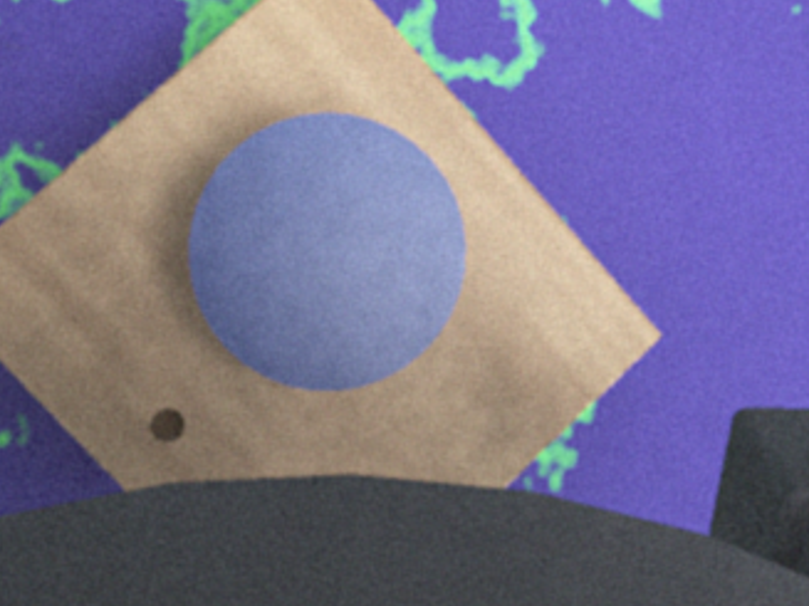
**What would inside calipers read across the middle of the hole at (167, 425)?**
0.2 in

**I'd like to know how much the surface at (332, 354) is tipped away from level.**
0°

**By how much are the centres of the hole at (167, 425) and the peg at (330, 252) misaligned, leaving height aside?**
1.3 in

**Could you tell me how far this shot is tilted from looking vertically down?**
13°

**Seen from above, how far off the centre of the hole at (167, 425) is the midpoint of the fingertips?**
0.9 in

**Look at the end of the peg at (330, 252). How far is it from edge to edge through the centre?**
1.4 in

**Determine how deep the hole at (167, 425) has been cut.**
0.2 in

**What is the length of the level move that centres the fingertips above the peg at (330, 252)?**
0.9 in

